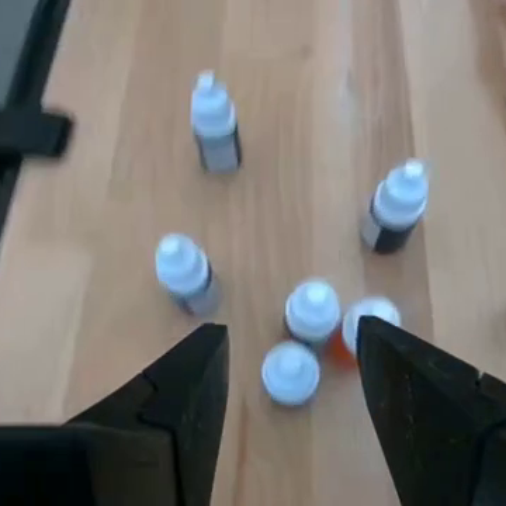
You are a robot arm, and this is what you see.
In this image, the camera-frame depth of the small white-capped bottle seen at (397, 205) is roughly 0.16m.
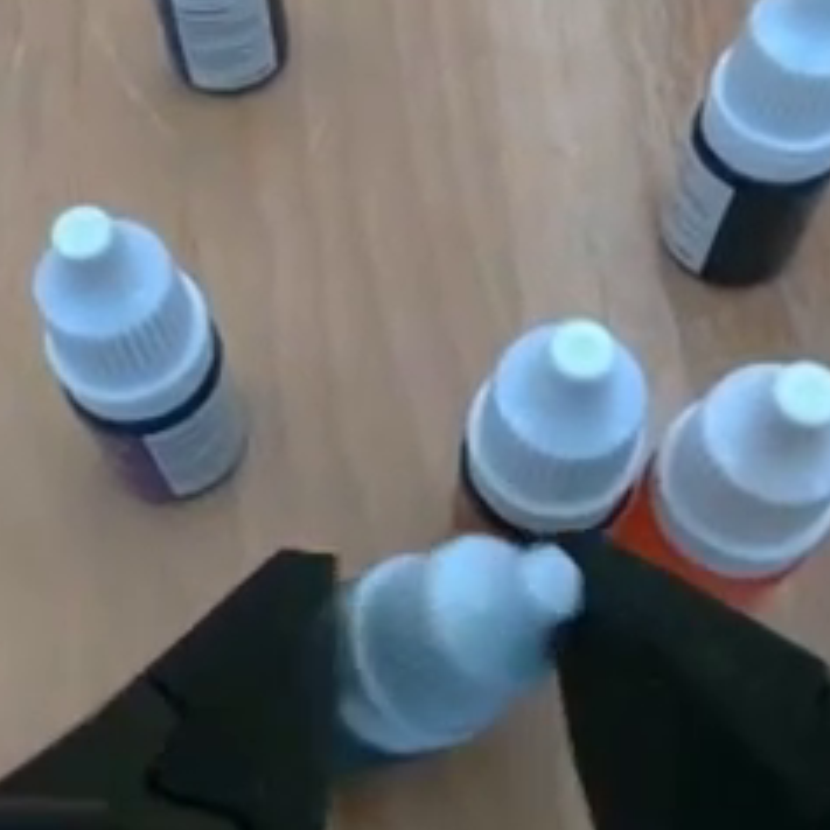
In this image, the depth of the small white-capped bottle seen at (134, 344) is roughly 0.12m.
